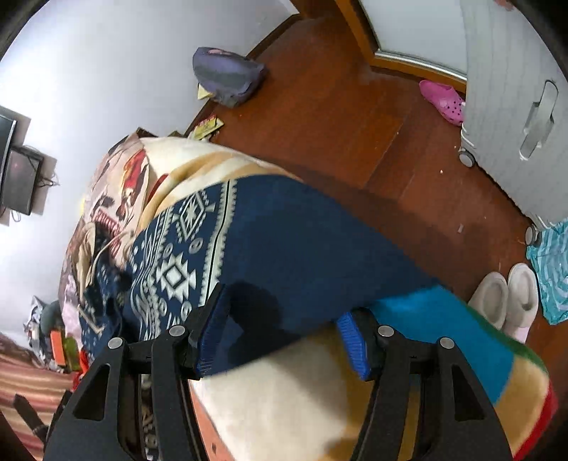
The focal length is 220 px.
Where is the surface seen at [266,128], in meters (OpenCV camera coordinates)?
(-0.053, -0.491, 0.932)

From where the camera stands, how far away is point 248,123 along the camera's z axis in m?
1.017

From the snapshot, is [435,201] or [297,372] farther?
[435,201]

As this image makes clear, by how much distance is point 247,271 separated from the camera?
0.398 feet

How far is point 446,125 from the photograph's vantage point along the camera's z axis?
19.15 inches

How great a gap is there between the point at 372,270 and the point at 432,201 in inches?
22.60

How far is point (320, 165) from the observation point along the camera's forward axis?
0.731m

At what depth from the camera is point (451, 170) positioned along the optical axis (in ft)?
1.555

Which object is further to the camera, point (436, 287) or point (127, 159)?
point (127, 159)

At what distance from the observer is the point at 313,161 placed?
0.751 meters

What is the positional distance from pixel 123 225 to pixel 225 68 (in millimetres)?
1077

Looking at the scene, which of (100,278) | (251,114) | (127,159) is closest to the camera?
(100,278)

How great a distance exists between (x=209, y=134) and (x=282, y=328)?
129.9 centimetres

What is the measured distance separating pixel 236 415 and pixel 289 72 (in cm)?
131.8

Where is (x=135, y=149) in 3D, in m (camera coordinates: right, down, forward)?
(-0.369, -0.223, 0.452)

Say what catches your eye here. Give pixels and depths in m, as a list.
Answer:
- fuzzy cream blanket [284, 401]: 0.084 m

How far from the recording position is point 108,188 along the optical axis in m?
0.442

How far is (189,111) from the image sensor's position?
1215mm
